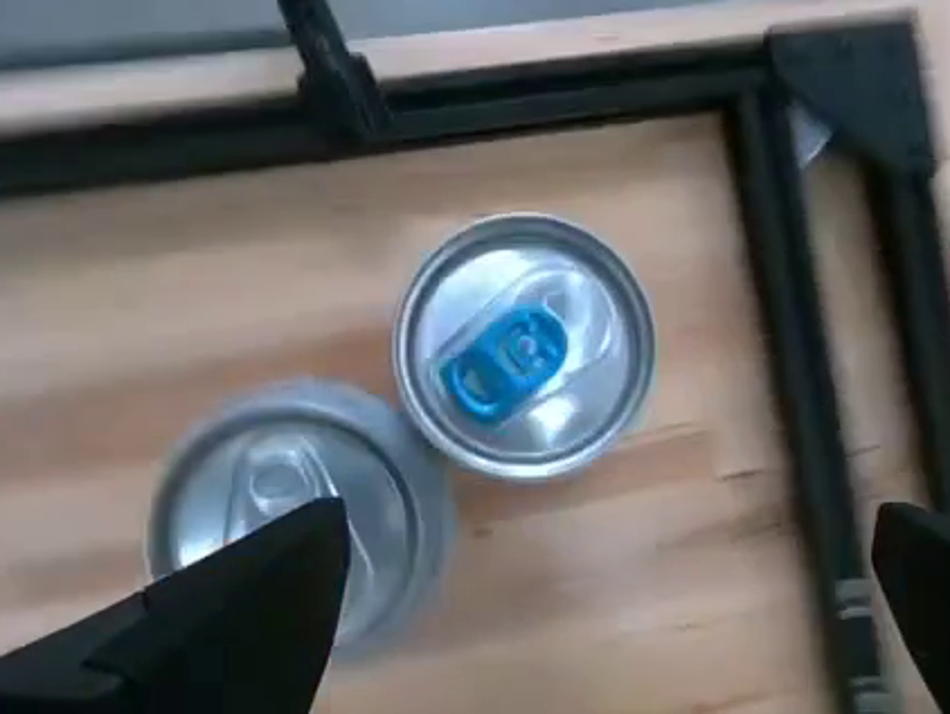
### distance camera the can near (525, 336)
0.14m.

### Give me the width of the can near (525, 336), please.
0.05m.

